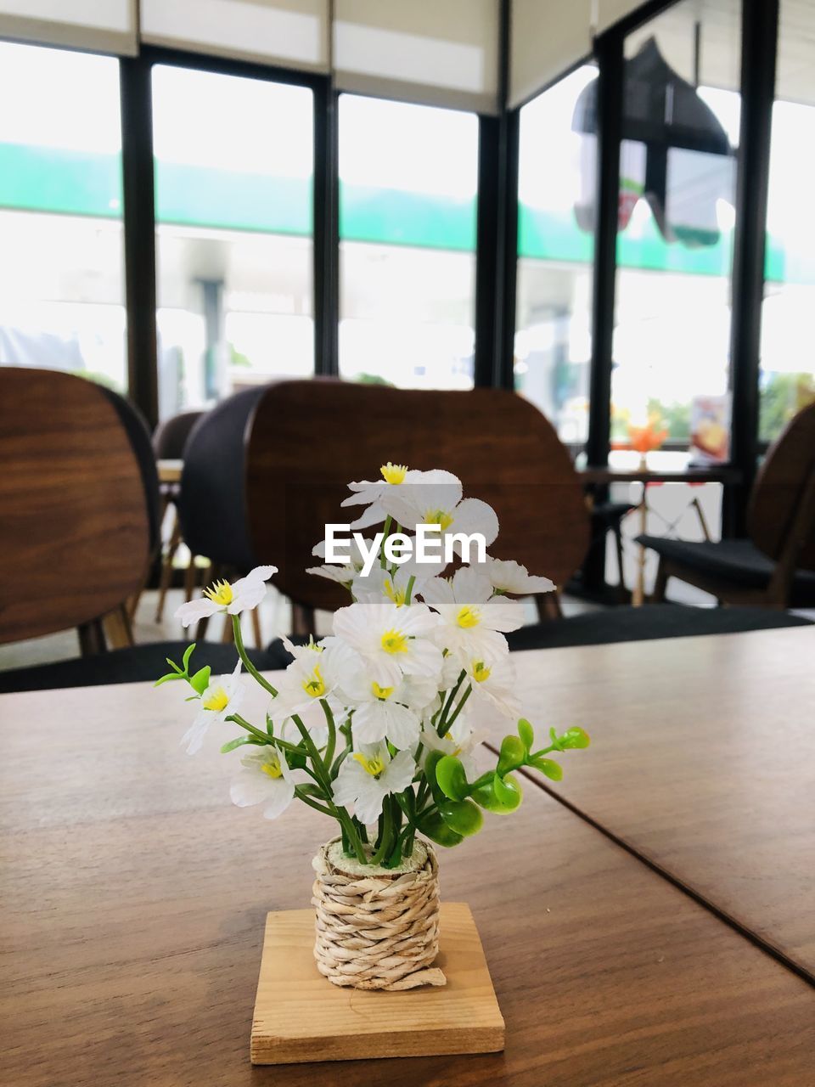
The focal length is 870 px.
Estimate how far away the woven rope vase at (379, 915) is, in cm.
34.3
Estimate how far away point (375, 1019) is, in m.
0.329
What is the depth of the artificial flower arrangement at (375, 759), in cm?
32.6
